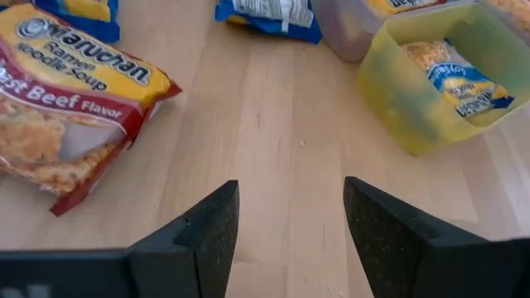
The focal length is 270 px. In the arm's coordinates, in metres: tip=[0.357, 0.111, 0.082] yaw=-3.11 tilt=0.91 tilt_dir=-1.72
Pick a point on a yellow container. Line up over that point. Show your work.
Yellow container: at (426, 125)
Going straight down, the gripper lands at: (248, 242)
Error right in the picture ~ 0.148 m
Error up in the picture ~ 0.098 m
Picture right, in the arm's axes = (cos(yaw), sin(yaw)) = (cos(-3.11), sin(-3.11)) = (-1.000, -0.032)
Picture up, in the arm's axes = (-sin(yaw), cos(yaw)) = (0.032, -1.000)
Move = error right * picture right + error up * picture up = 0.148 * (-1.000, -0.032) + 0.098 * (0.032, -1.000) = (-0.145, -0.103) m
Goal = tip + move = (0.357, 0.111) + (-0.145, -0.103) = (0.212, 0.008) m
Length of the move = sqrt((-0.145)**2 + (-0.103)**2) = 0.178 m
Lined up to begin with (within 0.02 m)? 0.178 >= 0.02, so no
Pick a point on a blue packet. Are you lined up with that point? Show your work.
Blue packet: at (91, 15)
Going straight down, the gripper lands at: (248, 242)
Error right in the picture ~ -0.142 m
Error up in the picture ~ 0.165 m
Picture right, in the arm's axes = (cos(yaw), sin(yaw)) = (cos(-3.11), sin(-3.11)) = (-1.000, -0.032)
Picture up, in the arm's axes = (-sin(yaw), cos(yaw)) = (0.032, -1.000)
Move = error right * picture right + error up * picture up = -0.142 * (-1.000, -0.032) + 0.165 * (0.032, -1.000) = (0.147, -0.160) m
Goal = tip + move = (0.357, 0.111) + (0.147, -0.160) = (0.504, -0.049) m
Length of the move = sqrt(0.147**2 + (-0.160)**2) = 0.217 m
Lined up (within 0.02 m)? 0.217 >= 0.02, so no
